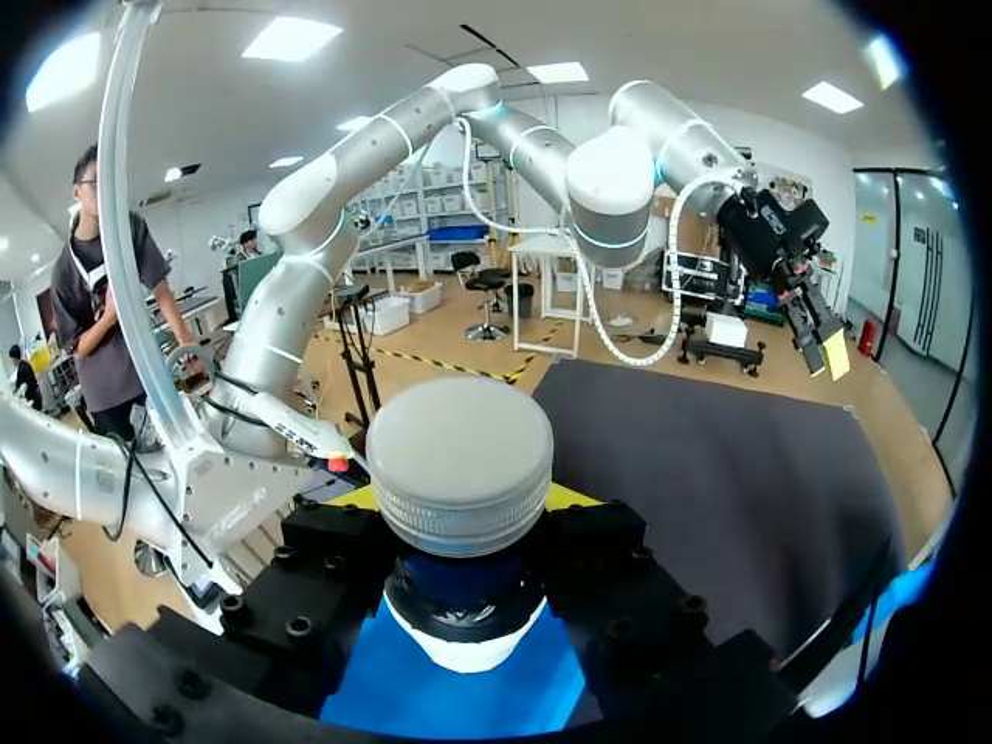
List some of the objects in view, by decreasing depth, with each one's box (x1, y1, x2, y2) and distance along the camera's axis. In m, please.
- white box: [429, 251, 451, 271]; 4.379 m
- white box: [443, 194, 465, 212]; 3.949 m
- white plastic storage box: [422, 166, 443, 188]; 3.914 m
- white box: [601, 268, 625, 290]; 3.595 m
- white box: [555, 271, 578, 293]; 3.210 m
- white box: [397, 282, 442, 315]; 3.085 m
- white plastic storage box: [360, 296, 409, 336]; 2.717 m
- black office chair: [451, 251, 510, 341]; 2.476 m
- white side table: [508, 236, 589, 358]; 1.946 m
- white box: [705, 313, 747, 347]; 1.831 m
- black tripod: [335, 285, 381, 432]; 1.064 m

